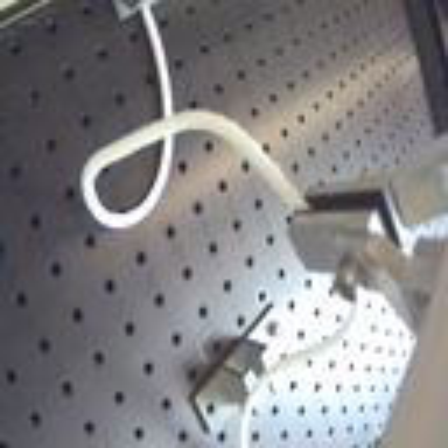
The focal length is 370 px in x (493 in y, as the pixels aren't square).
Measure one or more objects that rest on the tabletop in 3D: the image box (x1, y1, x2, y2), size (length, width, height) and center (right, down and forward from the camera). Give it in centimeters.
- metal bracket: [189, 304, 273, 430], [8.5, 3.4, 2.8], [1.9, 8.4, 26.1] cm

